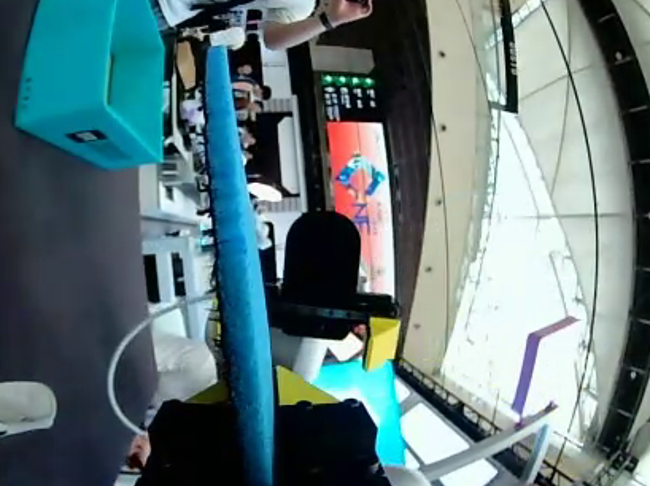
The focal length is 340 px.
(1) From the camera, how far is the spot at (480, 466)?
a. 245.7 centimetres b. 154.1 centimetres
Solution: a
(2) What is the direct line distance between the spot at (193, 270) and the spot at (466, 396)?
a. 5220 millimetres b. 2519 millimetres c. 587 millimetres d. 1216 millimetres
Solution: a
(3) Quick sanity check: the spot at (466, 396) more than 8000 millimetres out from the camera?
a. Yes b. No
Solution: b
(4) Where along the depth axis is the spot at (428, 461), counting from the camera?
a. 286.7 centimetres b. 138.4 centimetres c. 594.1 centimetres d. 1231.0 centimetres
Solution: a
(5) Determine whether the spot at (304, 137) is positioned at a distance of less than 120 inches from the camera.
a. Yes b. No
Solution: b
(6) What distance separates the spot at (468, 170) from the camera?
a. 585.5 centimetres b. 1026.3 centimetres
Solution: a
